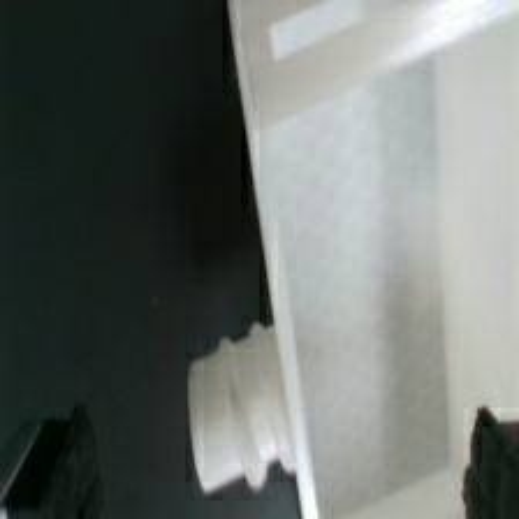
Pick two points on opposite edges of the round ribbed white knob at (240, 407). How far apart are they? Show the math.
True size ≈ 2.5 cm
Endpoints: (190, 414), (284, 402)
Size in pixels = √((284 − 190)² + (414 − 402)²) = 95 px
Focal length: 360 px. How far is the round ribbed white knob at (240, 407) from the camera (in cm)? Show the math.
Depth = focal length × true size / size in pixels = 360 × 2.5 / 95 = 9.5 cm
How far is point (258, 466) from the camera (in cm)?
9.9
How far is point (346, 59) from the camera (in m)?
0.120
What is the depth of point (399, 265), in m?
0.136
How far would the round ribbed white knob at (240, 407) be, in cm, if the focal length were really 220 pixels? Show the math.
Depth = focal length × true size / size in pixels = 220 × 2.5 / 95 = 5.8 cm
